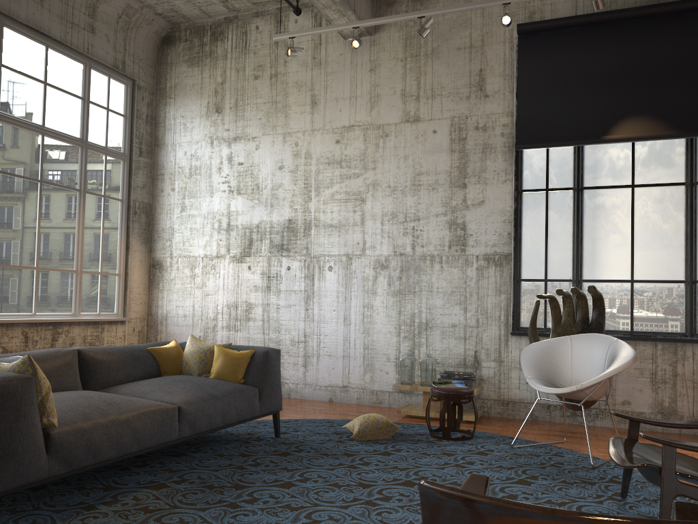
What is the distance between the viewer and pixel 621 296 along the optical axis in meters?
6.58

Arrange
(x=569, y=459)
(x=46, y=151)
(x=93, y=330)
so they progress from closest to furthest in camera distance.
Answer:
(x=569, y=459), (x=46, y=151), (x=93, y=330)

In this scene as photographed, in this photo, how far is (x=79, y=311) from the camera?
25.3 feet

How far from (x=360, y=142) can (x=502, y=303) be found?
270 cm

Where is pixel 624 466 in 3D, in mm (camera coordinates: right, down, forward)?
(1552, 1042, 3410)

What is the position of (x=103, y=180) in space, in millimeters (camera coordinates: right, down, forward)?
(-3296, -1358, 8127)

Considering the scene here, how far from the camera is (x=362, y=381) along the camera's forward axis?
754 centimetres

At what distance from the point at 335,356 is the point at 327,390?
1.48 feet

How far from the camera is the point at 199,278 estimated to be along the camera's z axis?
8.52 meters

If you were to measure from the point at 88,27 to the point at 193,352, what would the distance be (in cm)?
500

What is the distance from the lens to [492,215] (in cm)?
703

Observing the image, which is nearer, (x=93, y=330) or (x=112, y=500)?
(x=112, y=500)

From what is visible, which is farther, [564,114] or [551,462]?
[564,114]

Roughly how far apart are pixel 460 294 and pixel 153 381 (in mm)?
3768

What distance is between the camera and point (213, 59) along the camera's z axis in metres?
8.60

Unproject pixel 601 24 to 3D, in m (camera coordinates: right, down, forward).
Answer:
(2.78, -2.83, 6.66)

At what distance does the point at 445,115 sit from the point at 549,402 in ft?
11.7

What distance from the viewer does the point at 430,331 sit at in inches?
285

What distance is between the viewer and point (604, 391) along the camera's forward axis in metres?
5.12

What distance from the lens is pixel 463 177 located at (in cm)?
718

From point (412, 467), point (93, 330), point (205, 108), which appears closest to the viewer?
point (412, 467)

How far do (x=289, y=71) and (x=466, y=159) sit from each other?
2.77m

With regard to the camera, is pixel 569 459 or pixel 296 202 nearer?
pixel 569 459
